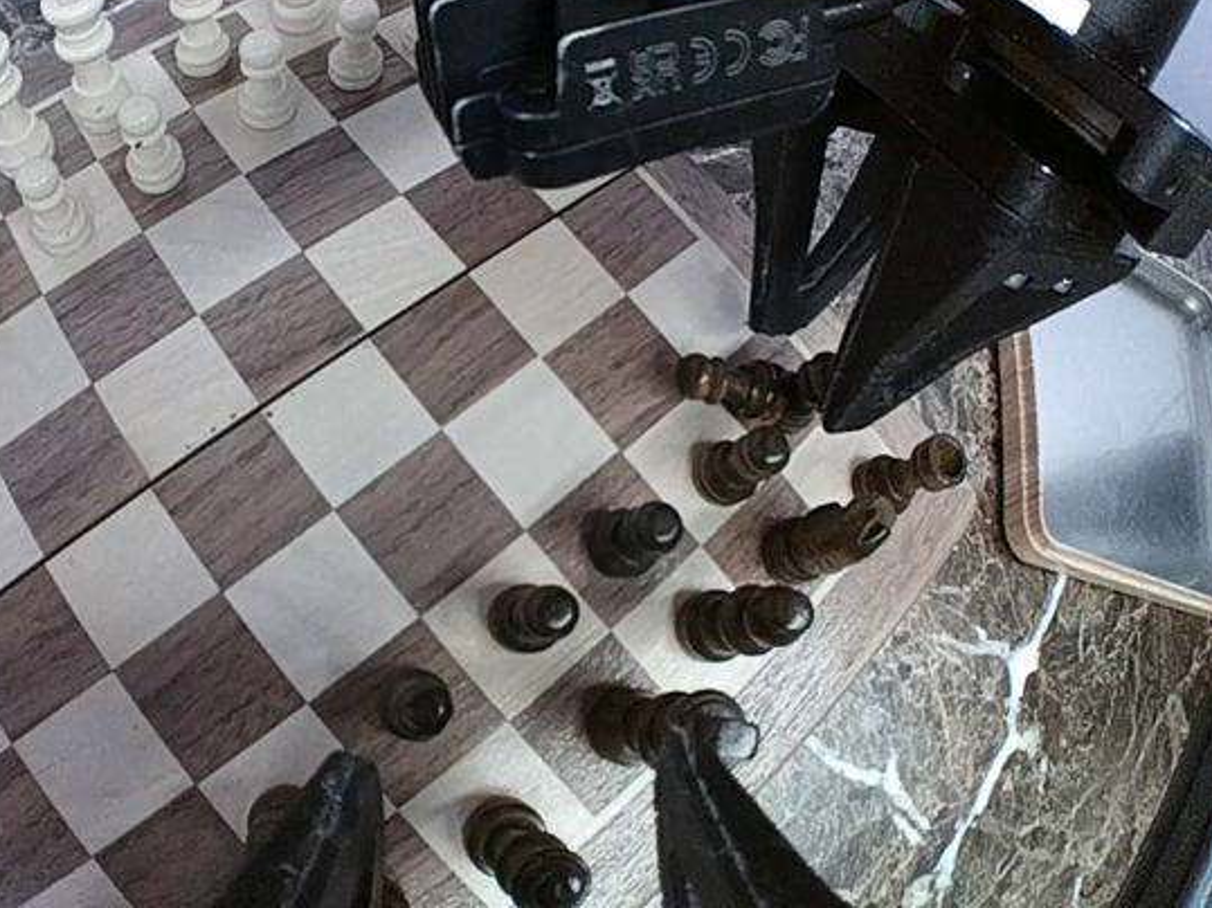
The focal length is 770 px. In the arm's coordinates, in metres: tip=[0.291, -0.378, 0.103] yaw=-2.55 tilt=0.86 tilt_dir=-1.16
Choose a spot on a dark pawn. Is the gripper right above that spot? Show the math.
Dark pawn: pixel (749, 621)
Where the gripper would land: (458, 749)
Offset right in the picture ≈ 0.052 m
Offset up in the picture ≈ 0.024 m
Picture right, in the arm's axes = (cos(yaw), sin(yaw)) = (cos(-2.55), sin(-2.55)) = (-0.830, -0.558)
Picture up, in the arm's axes = (-sin(yaw), cos(yaw)) = (0.558, -0.830)
Move = offset right * picture right + offset up * picture up = 0.052 * (-0.830, -0.558) + 0.024 * (0.558, -0.830) = (-0.030, -0.049) m
Target = tip + move = (0.291, -0.378) + (-0.030, -0.049) = (0.261, -0.427) m
Length of the move = sqrt((-0.030)^2 + (-0.049)^2) = 0.057 m
Lined up (within 0.02 m)? 0.057 >= 0.02, so no
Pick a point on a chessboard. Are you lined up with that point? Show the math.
Chessboard: pixel (234, 468)
Where the gripper would land: (458, 749)
Offset right in the picture ≈ -0.051 m
Offset up in the picture ≈ 0.058 m
Picture right, in the arm's axes = (cos(yaw), sin(yaw)) = (cos(-2.55), sin(-2.55)) = (-0.830, -0.558)
Picture up, in the arm's axes = (-sin(yaw), cos(yaw)) = (0.558, -0.830)
Move = offset right * picture right + offset up * picture up = -0.051 * (-0.830, -0.558) + 0.058 * (0.558, -0.830) = (0.075, -0.020) m
Target = tip + move = (0.291, -0.378) + (0.075, -0.020) = (0.366, -0.398) m
Length of the move = sqrt(0.075^2 + (-0.020)^2) = 0.078 m
Lined up (within 0.02 m)? 0.078 >= 0.02, so no
